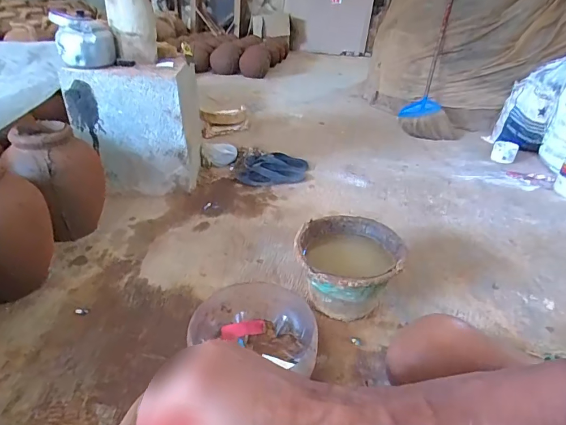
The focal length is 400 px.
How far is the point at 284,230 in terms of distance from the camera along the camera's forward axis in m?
1.191

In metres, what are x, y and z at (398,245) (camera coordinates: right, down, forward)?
(0.264, 0.076, 0.909)

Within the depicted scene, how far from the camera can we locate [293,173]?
151.0 cm

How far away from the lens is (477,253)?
1.141 meters

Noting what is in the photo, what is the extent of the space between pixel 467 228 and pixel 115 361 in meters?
1.054

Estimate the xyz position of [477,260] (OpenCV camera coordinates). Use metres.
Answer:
(0.549, 0.135, 1.119)

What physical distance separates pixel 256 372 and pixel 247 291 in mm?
584

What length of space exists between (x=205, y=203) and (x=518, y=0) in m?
1.632

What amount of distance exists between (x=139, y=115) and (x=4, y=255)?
1.917ft

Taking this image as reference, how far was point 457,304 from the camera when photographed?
3.220 ft

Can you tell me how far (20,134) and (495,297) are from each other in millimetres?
1266

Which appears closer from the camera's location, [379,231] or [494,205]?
[379,231]

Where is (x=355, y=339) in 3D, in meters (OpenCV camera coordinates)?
(0.158, 0.279, 0.869)

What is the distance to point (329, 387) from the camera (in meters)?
0.278

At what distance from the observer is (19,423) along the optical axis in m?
0.694

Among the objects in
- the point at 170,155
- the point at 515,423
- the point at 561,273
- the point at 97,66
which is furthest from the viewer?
the point at 170,155

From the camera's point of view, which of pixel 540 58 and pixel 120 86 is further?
pixel 540 58

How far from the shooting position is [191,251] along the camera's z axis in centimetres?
108.9

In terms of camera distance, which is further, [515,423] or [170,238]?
[170,238]

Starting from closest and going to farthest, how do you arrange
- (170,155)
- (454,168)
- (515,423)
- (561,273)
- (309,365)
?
1. (515,423)
2. (309,365)
3. (561,273)
4. (170,155)
5. (454,168)

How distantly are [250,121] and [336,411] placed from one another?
183.8cm

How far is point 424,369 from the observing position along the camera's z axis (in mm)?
394

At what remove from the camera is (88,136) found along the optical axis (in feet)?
4.221
